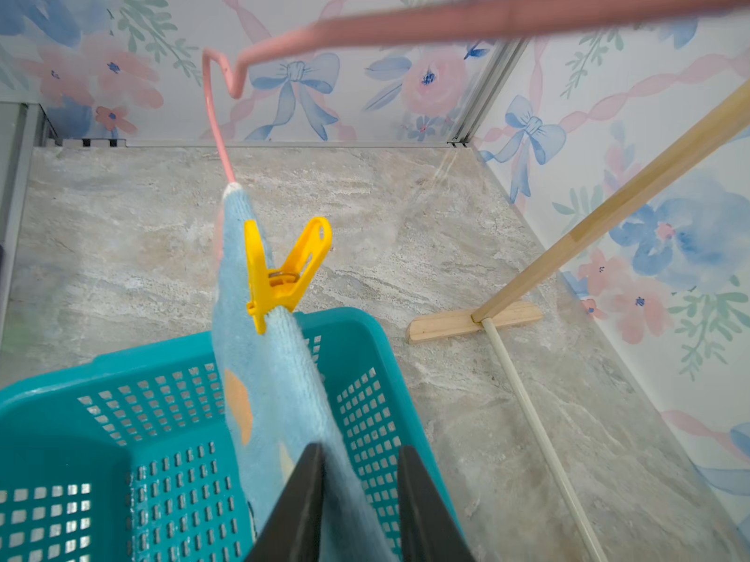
Do we move right or left to line up with the teal plastic basket at [59, 413]? Answer in a sentence.
For the teal plastic basket at [59, 413], it's left.
How far is it, along the gripper's heading, from the fingertips to the teal plastic basket at [59, 413] (centimetres)? Tell me briefly.
About 8.2 cm.
